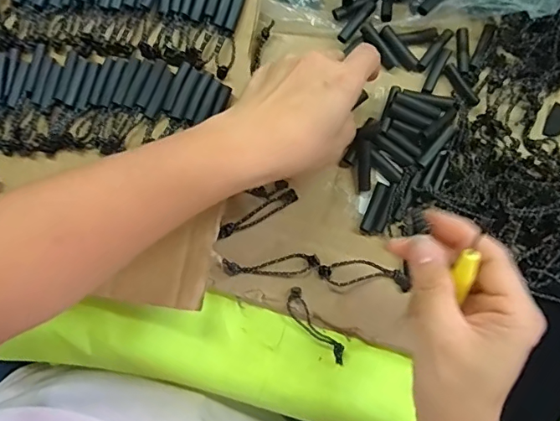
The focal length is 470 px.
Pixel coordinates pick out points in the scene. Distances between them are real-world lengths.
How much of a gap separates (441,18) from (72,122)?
285 millimetres

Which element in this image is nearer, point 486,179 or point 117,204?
point 117,204

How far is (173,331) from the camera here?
357mm

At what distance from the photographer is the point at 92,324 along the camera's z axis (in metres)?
0.35

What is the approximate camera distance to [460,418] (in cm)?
22.9

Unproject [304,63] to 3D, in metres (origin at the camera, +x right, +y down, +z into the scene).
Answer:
(0.015, -0.087, 0.280)

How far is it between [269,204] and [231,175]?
3.60 inches

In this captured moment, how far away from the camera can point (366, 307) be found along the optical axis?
0.34 metres

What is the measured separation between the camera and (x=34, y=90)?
0.35m

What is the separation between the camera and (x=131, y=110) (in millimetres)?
344

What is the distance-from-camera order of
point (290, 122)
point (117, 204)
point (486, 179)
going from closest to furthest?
point (117, 204) → point (290, 122) → point (486, 179)

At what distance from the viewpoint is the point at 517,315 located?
22.9 cm

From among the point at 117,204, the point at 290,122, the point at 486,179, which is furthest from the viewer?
the point at 486,179

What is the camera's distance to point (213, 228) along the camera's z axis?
325 millimetres

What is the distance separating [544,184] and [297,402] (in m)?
0.24

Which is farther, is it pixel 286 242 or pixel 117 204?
pixel 286 242

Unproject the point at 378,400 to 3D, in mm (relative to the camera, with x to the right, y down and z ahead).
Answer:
(72, 138, 342)

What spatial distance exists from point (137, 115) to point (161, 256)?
10.3cm

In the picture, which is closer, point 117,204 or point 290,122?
point 117,204

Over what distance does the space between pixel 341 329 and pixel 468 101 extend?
0.640 ft

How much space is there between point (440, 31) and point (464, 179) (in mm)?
118

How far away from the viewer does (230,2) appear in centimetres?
34.3

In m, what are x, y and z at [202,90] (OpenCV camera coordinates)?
(-0.054, -0.084, 0.336)
